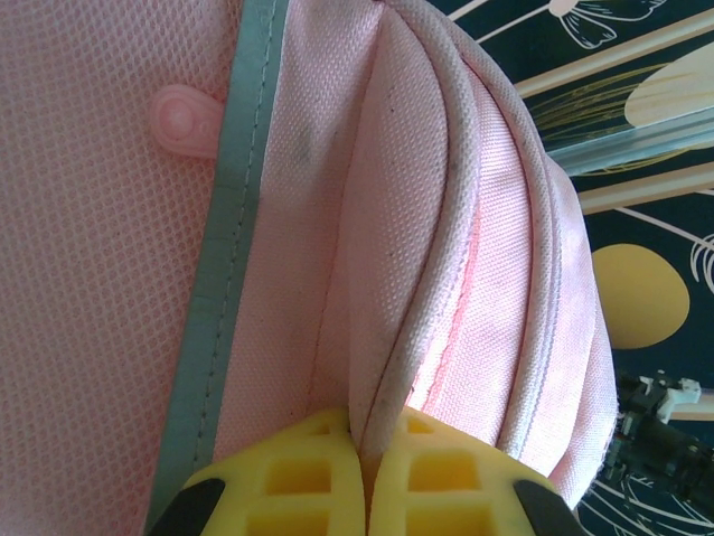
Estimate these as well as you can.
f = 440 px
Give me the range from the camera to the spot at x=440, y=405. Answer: 10.6 centimetres
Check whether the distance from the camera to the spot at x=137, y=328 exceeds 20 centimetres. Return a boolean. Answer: false
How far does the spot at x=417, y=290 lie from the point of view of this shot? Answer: 8.1 centimetres
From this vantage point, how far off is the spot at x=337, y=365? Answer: 9.4 centimetres
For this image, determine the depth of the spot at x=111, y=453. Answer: 9.6 centimetres
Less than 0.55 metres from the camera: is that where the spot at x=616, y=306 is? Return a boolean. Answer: false
